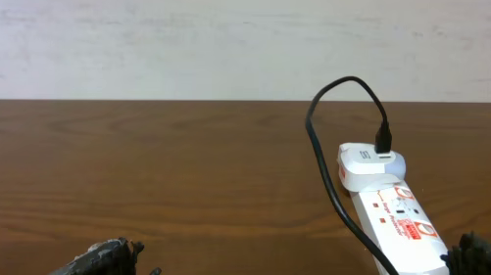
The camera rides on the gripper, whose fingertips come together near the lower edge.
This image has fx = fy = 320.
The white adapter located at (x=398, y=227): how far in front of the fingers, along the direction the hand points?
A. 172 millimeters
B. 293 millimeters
A.
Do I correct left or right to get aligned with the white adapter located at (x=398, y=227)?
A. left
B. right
B.
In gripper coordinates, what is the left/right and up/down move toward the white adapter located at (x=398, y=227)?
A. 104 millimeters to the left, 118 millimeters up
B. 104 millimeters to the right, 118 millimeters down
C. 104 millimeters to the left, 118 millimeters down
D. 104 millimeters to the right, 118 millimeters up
B.
